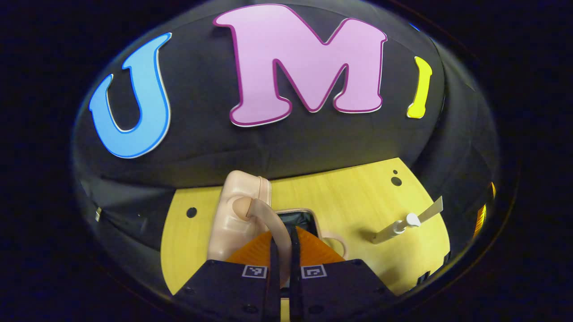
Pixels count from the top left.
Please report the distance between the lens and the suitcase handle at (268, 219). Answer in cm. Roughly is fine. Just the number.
11
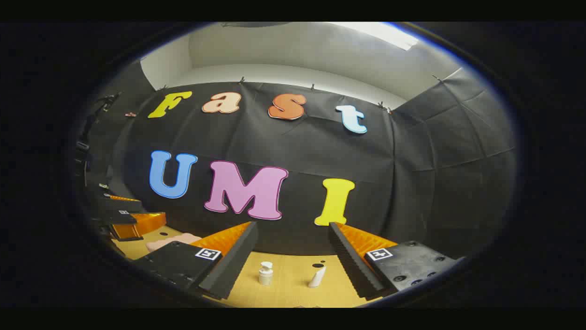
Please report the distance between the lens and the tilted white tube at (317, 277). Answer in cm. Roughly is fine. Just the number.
36
